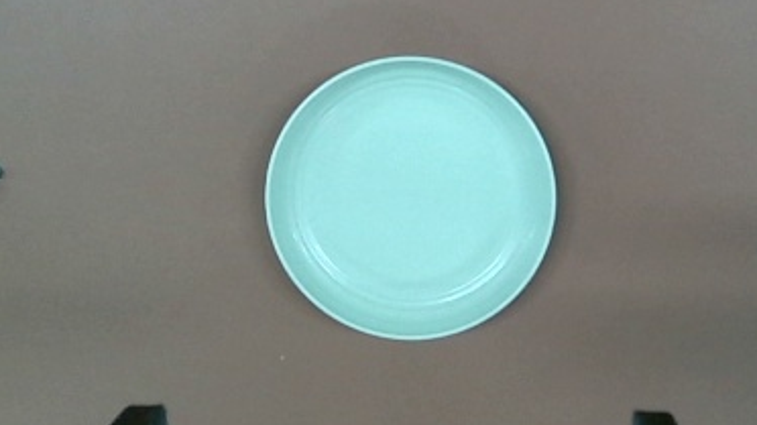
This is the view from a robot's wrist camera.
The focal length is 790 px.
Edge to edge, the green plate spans 0.199 metres.
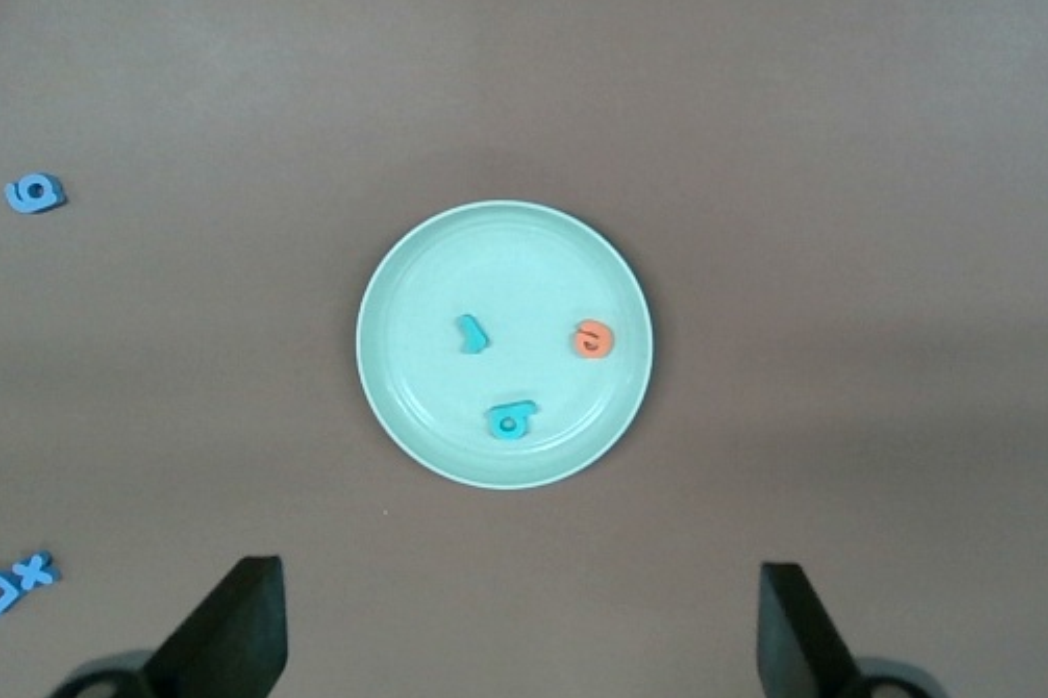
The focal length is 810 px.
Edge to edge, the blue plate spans 0.198 metres.
